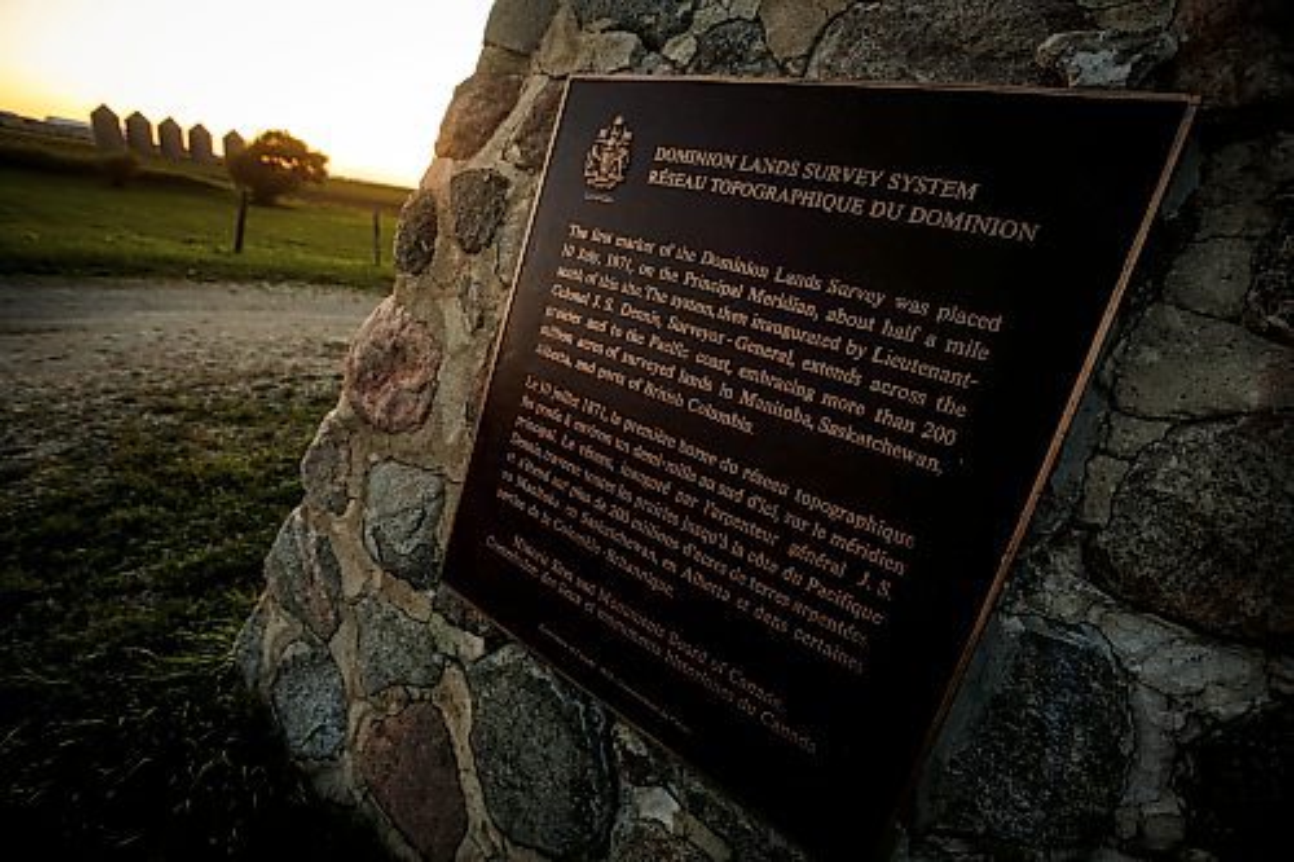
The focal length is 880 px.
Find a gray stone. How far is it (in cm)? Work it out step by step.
Location: (1033, 744)
Endpoints: (995, 855), (1080, 630)
Span in the image = sqrt((1080 - 995)^2 + (855 - 630)^2) = 241 px
Real span ≈ 21.5 cm
Distance from the camera = focal length * real span / span in the image = 880 * 21.5 / 241 = 78.5 cm
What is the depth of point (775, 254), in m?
0.909
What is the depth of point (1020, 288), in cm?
75.9
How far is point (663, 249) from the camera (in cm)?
100.2
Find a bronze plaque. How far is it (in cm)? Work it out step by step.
Location: (795, 405)
Endpoints: (640, 723), (951, 94)
Span in the image = sqrt((951 - 640)^2 + (723 - 94)^2) = 702 px
Real span ≈ 70.3 cm
Distance from the camera = focal length * real span / span in the image = 880 * 70.3 / 702 = 88.1 cm
